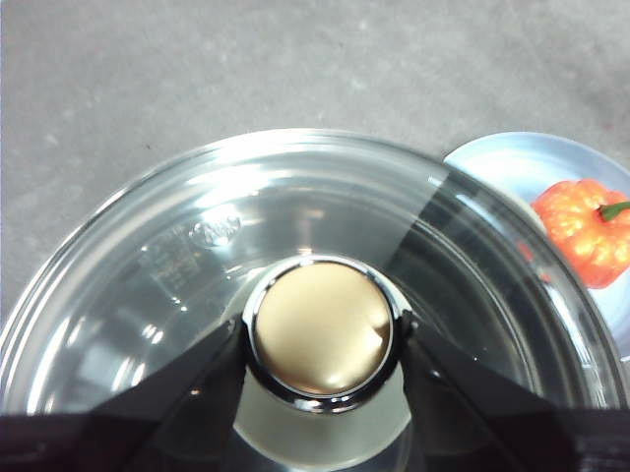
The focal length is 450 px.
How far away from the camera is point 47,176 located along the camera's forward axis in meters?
0.384

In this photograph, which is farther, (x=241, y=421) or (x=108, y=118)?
(x=108, y=118)

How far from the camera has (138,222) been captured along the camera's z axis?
8.19 inches

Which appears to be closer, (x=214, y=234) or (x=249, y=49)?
(x=214, y=234)

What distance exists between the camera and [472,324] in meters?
0.210

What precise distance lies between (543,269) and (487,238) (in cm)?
2.7

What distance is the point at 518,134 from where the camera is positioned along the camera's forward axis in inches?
15.12

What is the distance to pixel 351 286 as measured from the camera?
121 millimetres

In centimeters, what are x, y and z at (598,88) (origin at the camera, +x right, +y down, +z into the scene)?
(27.3, -14.6, 44.3)

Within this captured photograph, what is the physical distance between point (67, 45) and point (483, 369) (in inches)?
20.40

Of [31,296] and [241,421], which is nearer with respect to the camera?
[241,421]

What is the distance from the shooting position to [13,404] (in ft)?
0.584

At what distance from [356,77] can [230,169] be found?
10.66 inches

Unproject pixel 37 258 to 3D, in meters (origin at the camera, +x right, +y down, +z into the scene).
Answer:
(-0.221, 0.017, 0.350)

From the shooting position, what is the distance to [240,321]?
123mm

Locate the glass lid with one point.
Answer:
(148, 285)

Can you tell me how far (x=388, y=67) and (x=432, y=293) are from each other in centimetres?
30.6

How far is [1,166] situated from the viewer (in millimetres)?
389
